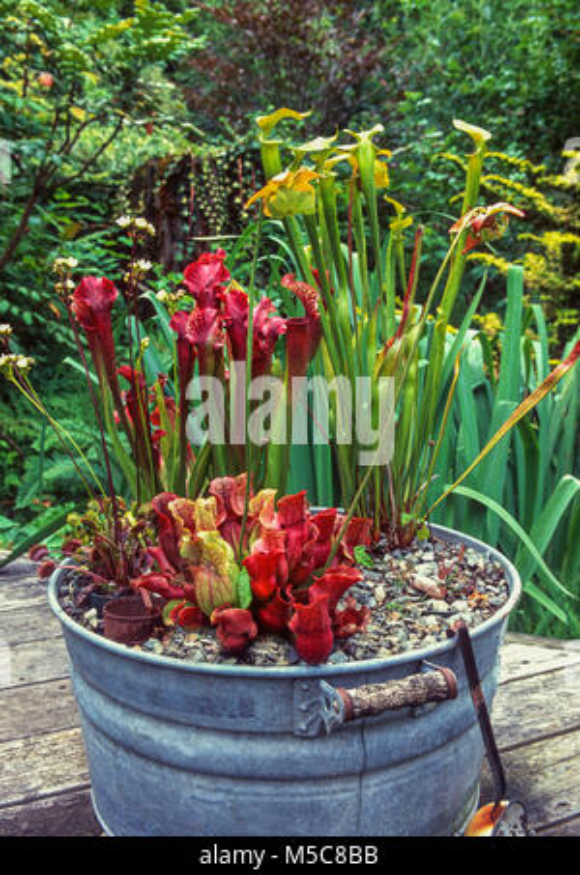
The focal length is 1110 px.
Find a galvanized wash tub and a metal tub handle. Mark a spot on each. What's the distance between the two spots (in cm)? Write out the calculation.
Galvanized wash tub: pixel (277, 742), depth ≈ 127.9 cm
Metal tub handle: pixel (366, 700), depth ≈ 122.5 cm
Offset across the image ≈ 11.6 cm
Depth offset = 127.9 - 122.5 = 5.4 cm
Total distance = √(offset across the image² + depth offset²) = √(11.6² + 5.4²) = 12.8 cm
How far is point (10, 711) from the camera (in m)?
1.84
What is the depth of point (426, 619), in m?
1.48
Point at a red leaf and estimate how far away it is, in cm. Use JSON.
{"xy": [312, 630], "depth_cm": 127.0}
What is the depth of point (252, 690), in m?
1.26
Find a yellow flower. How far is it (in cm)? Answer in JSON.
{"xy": [289, 194], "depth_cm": 128.9}
